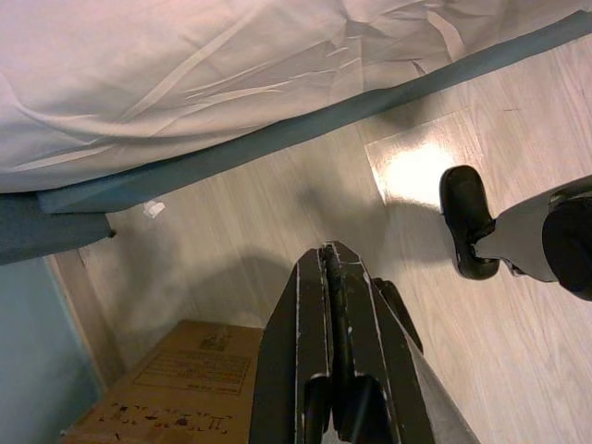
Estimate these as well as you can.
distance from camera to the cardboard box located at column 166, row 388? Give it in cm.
46.8 cm.
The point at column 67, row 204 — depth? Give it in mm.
505 mm.
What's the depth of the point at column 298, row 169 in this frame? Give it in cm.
65.3 cm.
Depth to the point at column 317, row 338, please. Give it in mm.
69 mm.
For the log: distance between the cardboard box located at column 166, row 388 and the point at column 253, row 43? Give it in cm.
41.2 cm.
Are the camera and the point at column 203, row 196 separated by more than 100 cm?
No.
